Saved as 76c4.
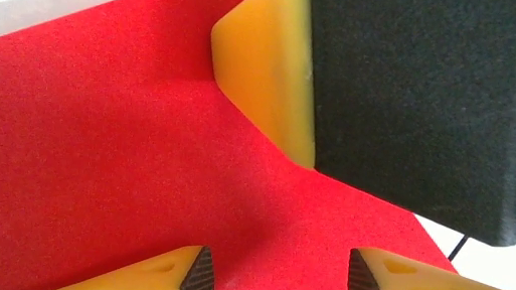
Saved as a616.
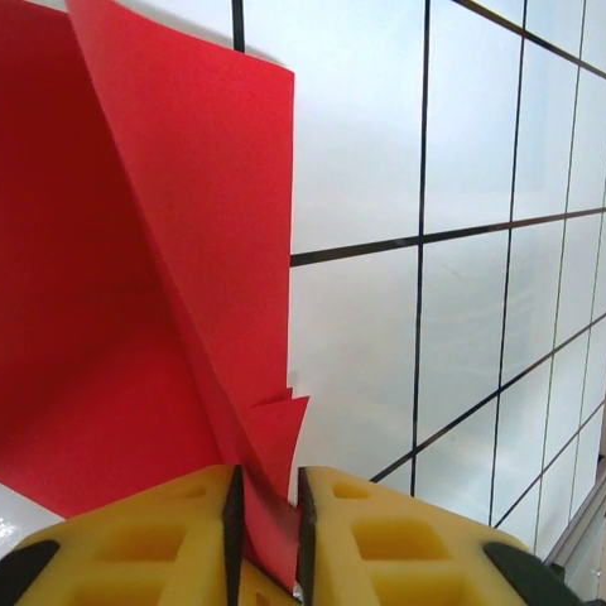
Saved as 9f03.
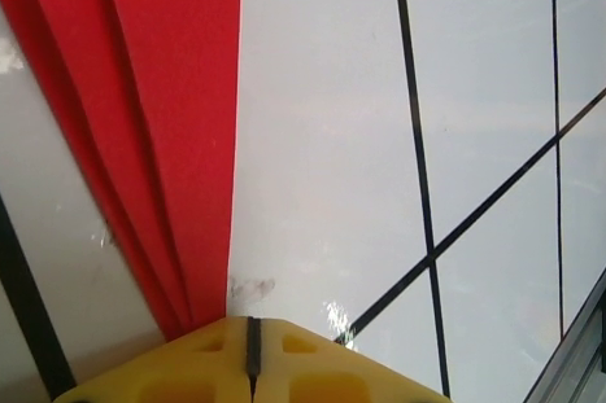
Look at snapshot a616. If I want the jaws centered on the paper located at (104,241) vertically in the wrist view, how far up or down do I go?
Up by 3.5 centimeters
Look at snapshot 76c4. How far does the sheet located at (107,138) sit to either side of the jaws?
Left by 3.6 centimeters
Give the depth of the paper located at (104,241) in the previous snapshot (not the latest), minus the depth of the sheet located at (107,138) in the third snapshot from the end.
3.2 centimeters
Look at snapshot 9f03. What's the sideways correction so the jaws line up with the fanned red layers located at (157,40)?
Left by 1.4 centimeters
